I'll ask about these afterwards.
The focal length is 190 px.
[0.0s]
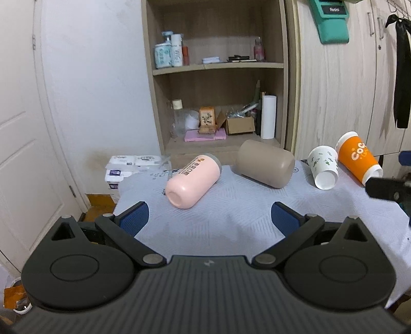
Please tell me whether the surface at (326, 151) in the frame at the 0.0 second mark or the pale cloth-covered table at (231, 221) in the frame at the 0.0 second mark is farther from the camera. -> surface at (326, 151) in the frame at the 0.0 second mark
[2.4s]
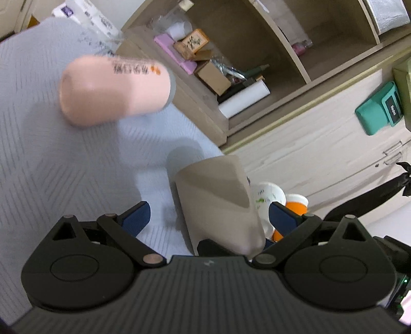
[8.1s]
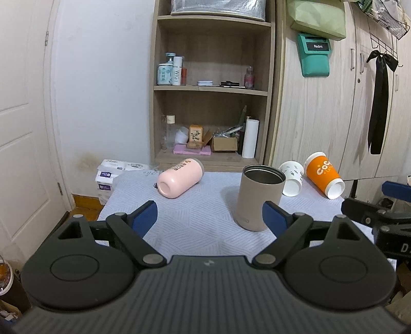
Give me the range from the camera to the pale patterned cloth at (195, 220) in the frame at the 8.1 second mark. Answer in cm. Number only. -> 34.6
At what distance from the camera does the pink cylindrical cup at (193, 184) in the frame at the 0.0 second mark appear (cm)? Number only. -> 31.6
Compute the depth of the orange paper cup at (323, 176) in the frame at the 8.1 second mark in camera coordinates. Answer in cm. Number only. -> 44.4
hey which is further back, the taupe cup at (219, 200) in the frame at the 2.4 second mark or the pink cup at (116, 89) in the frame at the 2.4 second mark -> taupe cup
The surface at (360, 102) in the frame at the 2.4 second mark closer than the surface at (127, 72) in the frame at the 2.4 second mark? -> No
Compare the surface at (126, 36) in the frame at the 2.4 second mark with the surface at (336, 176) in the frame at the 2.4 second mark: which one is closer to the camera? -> surface at (126, 36) in the frame at the 2.4 second mark
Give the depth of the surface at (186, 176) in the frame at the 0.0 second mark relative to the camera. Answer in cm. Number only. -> 31.6
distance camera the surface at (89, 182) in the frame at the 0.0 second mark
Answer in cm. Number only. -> 126.5
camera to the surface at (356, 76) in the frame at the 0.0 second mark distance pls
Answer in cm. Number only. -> 50.8
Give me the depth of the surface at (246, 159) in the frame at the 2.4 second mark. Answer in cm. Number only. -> 62.4
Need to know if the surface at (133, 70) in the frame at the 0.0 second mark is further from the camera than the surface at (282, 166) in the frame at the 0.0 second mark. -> Yes
